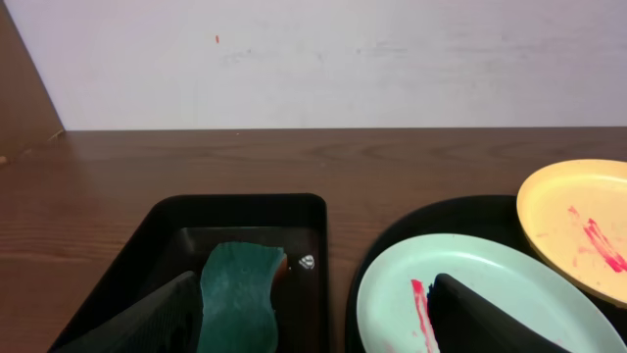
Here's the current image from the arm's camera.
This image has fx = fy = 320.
the green scouring sponge in-plane gripper correction (cm): left 5.4 / down 12.6
the yellow plate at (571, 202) forward separation from the gripper tips along the approach axis (cm): 22.3
the green scouring sponge depth (cm): 22.7
L/R of the yellow plate w.r.t. gripper: right
